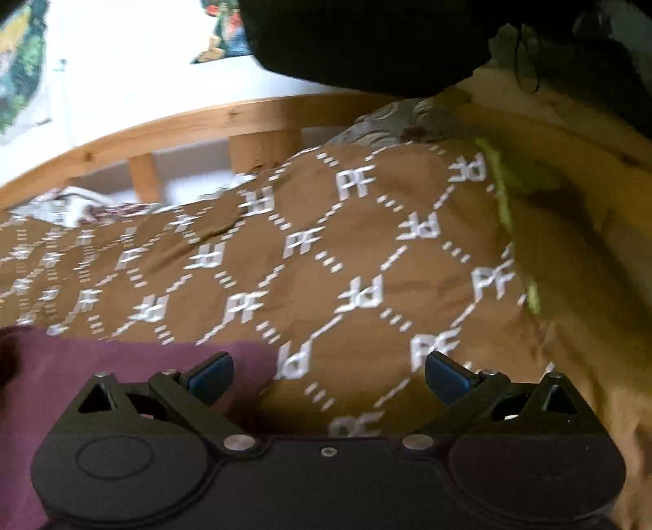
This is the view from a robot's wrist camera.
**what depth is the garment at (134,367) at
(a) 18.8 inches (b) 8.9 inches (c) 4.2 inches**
b

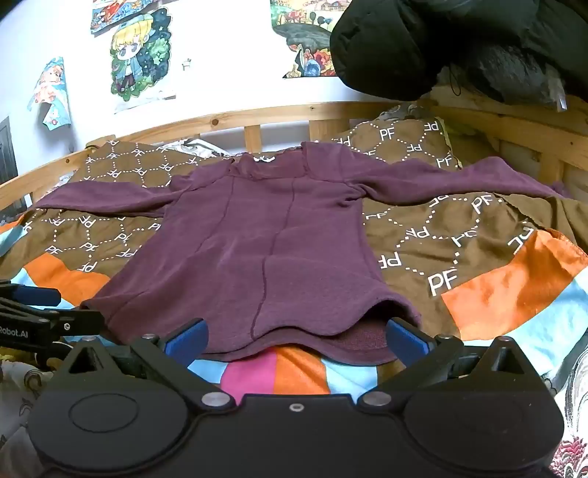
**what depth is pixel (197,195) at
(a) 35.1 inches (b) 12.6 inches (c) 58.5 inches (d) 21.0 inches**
d

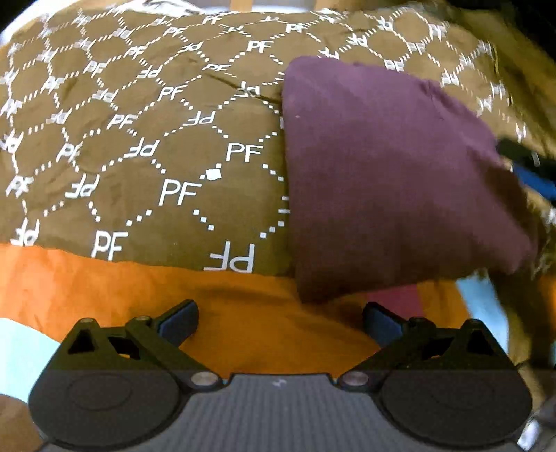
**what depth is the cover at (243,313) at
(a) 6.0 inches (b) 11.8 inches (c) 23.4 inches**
a

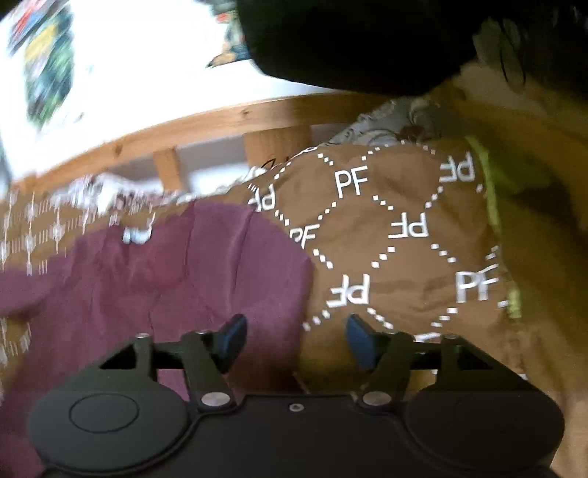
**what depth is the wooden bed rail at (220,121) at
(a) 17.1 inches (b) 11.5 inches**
a

